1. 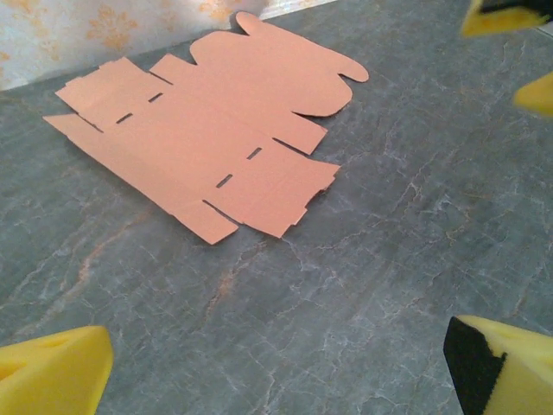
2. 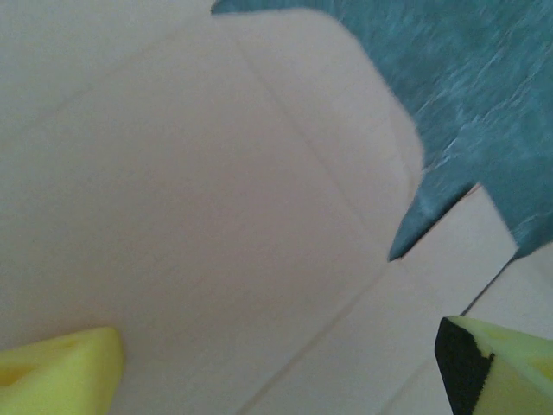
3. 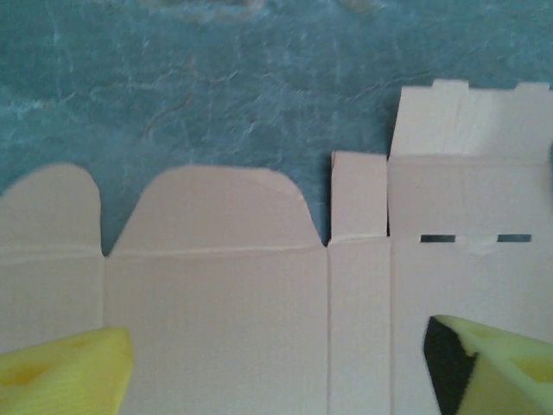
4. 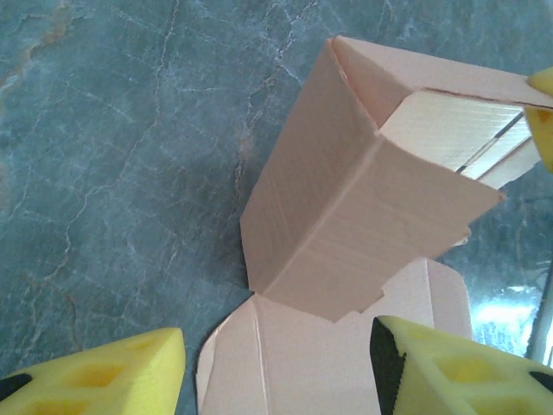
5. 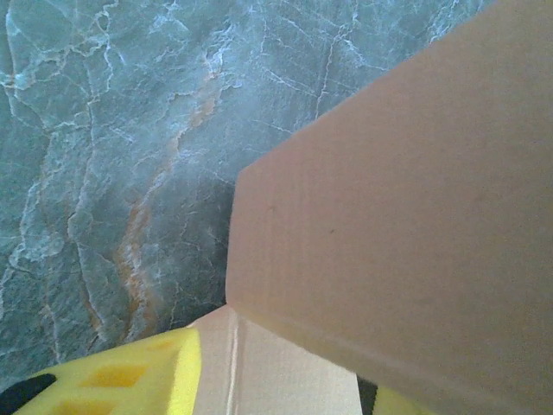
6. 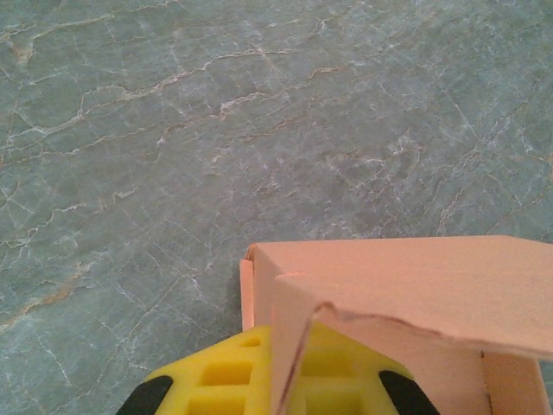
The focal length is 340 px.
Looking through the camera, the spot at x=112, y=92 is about 0.23 meters away.
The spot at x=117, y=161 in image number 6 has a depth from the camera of 0.22 meters.
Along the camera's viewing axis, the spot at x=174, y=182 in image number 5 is 0.11 meters out.
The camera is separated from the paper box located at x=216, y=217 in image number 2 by 0.10 meters.
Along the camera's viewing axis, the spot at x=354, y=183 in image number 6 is 0.25 meters out.
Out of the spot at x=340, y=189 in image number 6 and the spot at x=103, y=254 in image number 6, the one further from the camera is the spot at x=340, y=189 in image number 6.
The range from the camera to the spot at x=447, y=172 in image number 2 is 0.13 meters.
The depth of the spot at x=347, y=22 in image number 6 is 0.30 meters.
